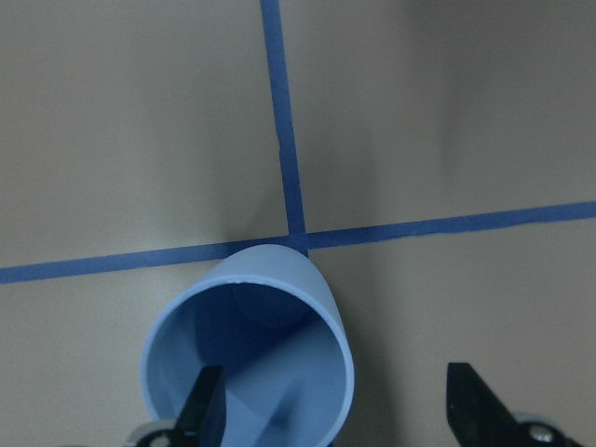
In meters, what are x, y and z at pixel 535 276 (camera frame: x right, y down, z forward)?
(0.143, 0.033, 0.270)

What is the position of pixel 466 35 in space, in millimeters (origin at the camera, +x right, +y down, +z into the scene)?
(88, -103, 239)

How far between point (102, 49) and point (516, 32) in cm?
22.9

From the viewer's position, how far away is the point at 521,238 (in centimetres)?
26.5

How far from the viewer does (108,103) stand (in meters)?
0.250

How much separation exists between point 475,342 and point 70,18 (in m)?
0.308

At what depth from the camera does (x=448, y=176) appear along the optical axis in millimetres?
257

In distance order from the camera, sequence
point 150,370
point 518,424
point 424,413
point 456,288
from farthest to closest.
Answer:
point 424,413
point 456,288
point 150,370
point 518,424

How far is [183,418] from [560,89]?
25.3 cm

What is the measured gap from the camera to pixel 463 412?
0.433 ft

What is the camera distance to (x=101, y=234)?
26.8cm

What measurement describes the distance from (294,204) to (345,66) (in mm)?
84

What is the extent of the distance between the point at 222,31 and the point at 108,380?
23.3 centimetres

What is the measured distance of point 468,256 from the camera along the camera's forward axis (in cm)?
26.7

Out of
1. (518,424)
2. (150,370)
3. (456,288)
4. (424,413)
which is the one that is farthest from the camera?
(424,413)

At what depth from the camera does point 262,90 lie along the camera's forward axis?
0.247 meters

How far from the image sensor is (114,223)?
10.47 inches

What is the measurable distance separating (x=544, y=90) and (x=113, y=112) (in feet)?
0.808

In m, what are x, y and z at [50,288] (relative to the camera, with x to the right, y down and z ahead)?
(-0.162, 0.042, 0.276)

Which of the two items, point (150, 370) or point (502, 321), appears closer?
point (150, 370)

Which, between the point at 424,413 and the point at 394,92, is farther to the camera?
the point at 424,413

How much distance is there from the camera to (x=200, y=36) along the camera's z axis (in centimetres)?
24.1

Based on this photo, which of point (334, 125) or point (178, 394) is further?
point (334, 125)
